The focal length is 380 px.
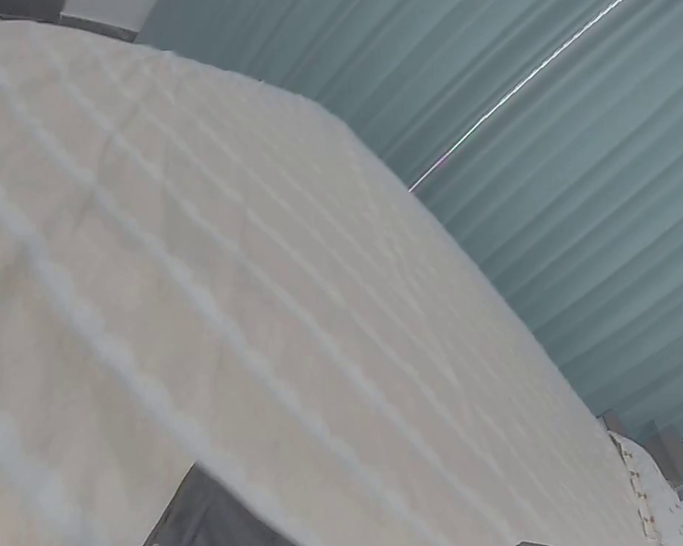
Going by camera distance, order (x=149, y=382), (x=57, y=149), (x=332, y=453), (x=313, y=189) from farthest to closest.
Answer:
(x=313, y=189) → (x=57, y=149) → (x=332, y=453) → (x=149, y=382)

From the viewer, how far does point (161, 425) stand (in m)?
0.17

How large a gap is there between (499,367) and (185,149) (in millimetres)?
591

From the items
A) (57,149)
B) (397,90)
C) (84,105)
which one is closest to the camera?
(57,149)

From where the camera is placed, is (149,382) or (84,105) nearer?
(149,382)

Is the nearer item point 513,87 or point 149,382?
point 149,382

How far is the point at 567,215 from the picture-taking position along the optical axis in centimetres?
137.9

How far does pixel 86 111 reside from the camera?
332 millimetres

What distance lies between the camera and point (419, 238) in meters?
0.83

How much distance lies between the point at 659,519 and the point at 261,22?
95.58 inches

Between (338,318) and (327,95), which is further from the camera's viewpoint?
(327,95)

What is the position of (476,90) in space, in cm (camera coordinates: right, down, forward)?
(50.4, -71.0, 139.9)

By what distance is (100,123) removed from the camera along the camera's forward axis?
0.33 meters

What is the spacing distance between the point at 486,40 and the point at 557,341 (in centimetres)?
122.8

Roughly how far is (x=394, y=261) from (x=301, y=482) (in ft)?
1.45

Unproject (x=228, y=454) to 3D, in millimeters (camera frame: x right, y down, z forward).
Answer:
(-63, 98, 188)

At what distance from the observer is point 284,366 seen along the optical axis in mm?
270

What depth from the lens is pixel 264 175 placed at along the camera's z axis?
496 mm

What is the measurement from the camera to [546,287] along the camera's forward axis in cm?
146.2

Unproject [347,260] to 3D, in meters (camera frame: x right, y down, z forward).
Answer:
(0.007, -0.015, 0.480)

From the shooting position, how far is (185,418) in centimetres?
18.7

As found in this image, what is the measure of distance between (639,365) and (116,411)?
74.48 inches

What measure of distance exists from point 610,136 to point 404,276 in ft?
4.10
